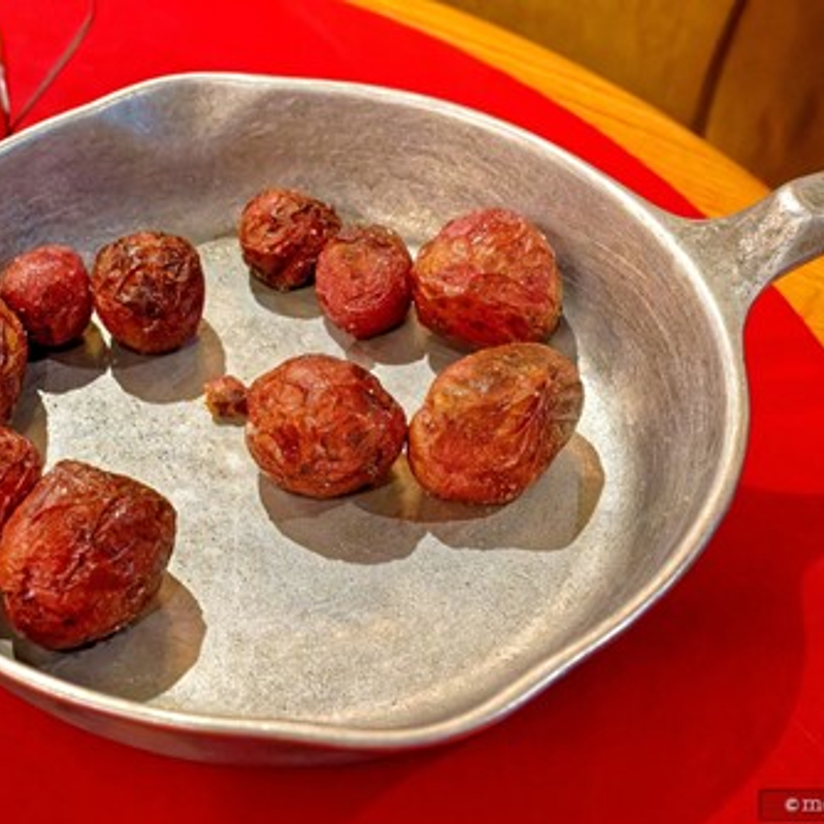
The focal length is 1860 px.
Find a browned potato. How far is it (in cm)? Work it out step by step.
Position in the image: (82, 556)
Edges: (18, 632), (144, 484)
Apparent size = √((144 - 18)² + (632 - 484)²) = 194 px
Real size ≈ 4.9 cm
Depth = focal length × real size / apparent size = 1860 × 4.9 / 194 = 47.0 cm
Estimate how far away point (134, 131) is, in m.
0.59
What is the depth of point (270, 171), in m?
0.61
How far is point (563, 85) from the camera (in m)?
0.71
